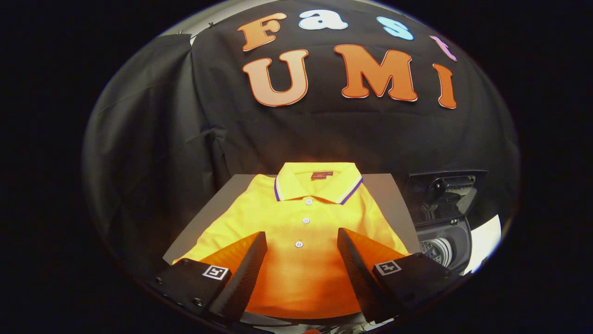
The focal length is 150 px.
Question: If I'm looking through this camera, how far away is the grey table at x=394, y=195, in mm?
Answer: 255 mm

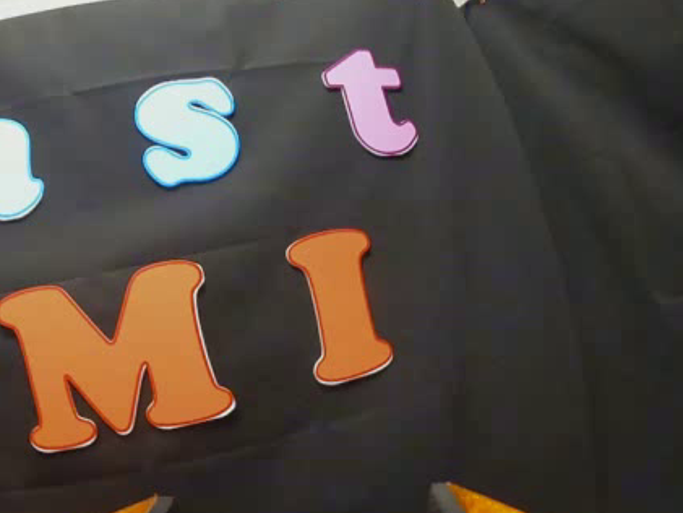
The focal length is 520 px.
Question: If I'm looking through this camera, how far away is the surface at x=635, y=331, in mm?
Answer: 982 mm

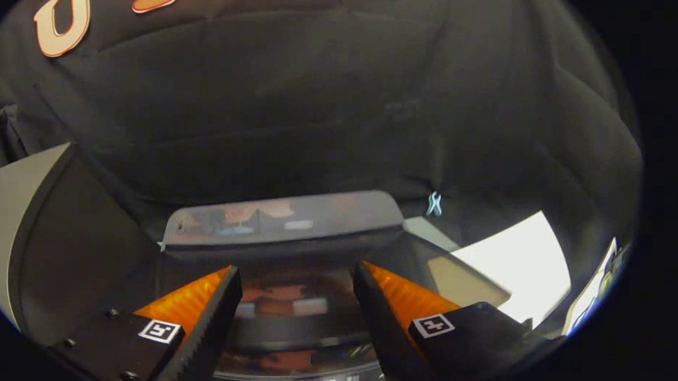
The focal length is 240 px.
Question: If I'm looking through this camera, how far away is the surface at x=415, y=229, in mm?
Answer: 1130 mm

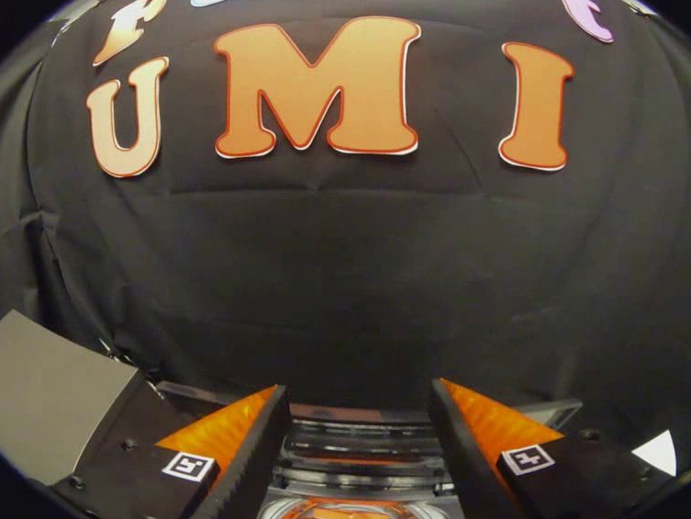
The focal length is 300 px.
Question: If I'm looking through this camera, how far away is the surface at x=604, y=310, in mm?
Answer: 560 mm

